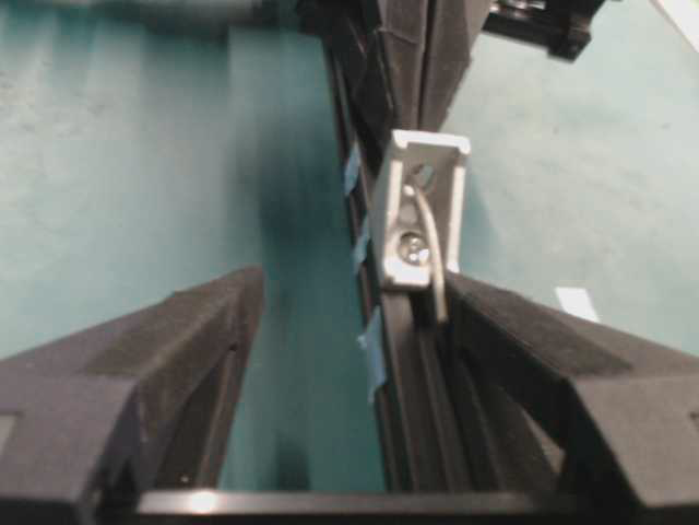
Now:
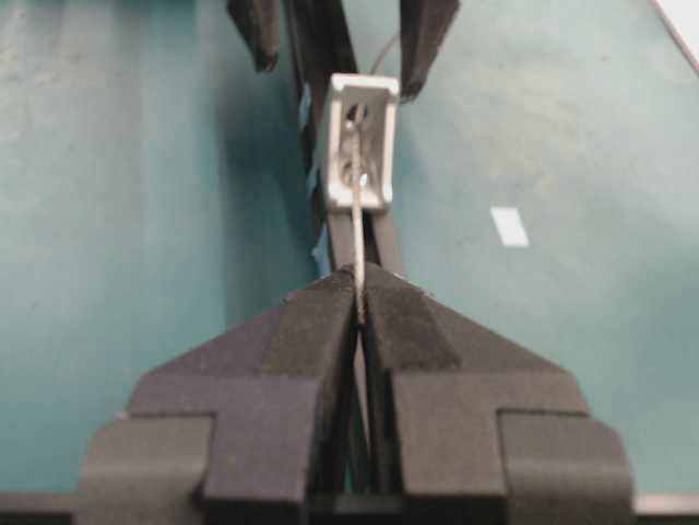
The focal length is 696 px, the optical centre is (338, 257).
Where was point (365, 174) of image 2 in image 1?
[426, 247]
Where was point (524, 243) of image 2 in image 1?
hidden
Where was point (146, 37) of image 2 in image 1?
[176, 90]
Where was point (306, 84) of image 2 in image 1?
[355, 143]
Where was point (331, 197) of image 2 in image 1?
[387, 273]
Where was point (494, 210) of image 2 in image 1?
[559, 289]
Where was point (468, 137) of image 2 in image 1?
[525, 206]
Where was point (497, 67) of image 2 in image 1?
[552, 131]
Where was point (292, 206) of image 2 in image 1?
[333, 278]
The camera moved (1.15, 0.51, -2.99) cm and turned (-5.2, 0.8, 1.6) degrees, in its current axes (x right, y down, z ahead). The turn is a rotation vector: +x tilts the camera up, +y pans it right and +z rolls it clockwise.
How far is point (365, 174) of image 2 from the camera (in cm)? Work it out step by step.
In image 1: (426, 247)
Lens distortion: small
Corrected for the turn = (426, 247) rotated by (5.2, -0.8, -1.6) degrees = (415, 181)
Shift in x = 415 − 365 = 50 px
Pixels from centre = 415 − 338 = 77 px
Depth = (focal length × move right − pixels from centre × move ahead) / shift = (696 × 1.15 − 77 × (-2.99)) / 50 = (800.4 − (-230.23)) / 50 = 1030.63 / 50 = 20.6 cm
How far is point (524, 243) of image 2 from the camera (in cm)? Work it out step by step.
In image 1: hidden, so can't triangulate
Depth by eye ≈ 25.5 cm
